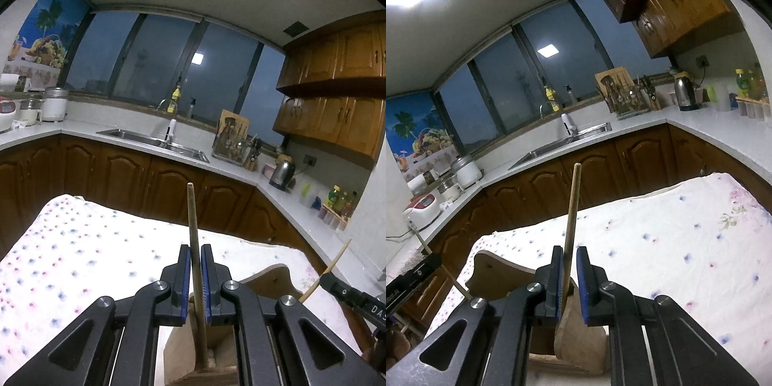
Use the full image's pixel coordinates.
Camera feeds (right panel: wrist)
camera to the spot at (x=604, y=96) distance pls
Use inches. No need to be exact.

50 inches

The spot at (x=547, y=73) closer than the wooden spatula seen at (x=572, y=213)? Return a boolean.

False

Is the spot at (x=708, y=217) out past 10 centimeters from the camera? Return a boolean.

True

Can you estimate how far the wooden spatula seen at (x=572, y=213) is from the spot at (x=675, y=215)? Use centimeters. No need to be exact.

29 centimeters

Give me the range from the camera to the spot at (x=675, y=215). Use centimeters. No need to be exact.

33 centimeters

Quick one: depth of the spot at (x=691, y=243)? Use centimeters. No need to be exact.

26 centimeters

